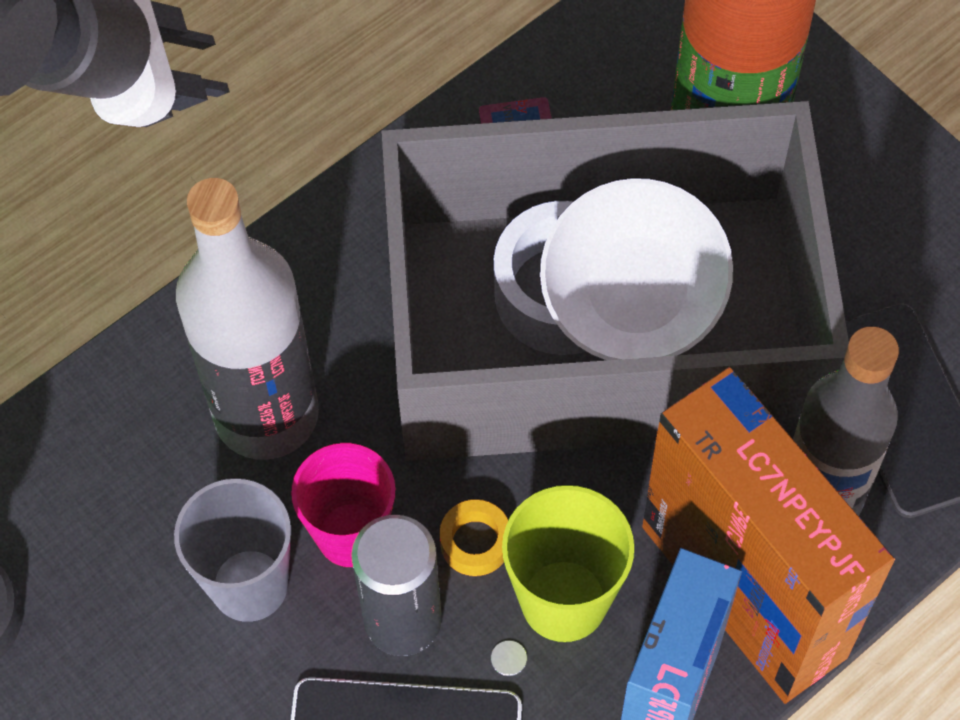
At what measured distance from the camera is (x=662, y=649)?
49.22 inches

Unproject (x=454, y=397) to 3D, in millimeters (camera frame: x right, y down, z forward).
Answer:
(-17, 25, 1389)

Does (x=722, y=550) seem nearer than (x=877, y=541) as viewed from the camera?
No

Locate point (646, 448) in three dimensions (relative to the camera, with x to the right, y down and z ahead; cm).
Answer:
(11.8, 6.3, 148.1)

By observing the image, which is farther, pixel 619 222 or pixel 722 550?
pixel 619 222

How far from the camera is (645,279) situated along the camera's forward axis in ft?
4.82

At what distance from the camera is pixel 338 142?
7.570ft

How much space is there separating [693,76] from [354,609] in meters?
0.44

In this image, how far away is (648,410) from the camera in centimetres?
143.1

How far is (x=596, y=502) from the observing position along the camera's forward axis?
1359 mm

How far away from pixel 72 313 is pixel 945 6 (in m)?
1.04

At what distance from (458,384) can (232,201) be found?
22.5cm

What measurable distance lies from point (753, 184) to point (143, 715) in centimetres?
58.2

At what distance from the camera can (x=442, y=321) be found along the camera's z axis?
1.52 metres

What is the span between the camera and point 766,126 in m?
1.47

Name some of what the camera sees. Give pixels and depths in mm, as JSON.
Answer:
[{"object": "cup", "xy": [341, 496], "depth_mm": 1450}, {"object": "bowl", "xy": [636, 270], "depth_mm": 1472}]

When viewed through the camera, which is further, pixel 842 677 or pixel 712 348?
pixel 842 677

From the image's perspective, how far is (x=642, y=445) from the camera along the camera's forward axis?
148.2 cm
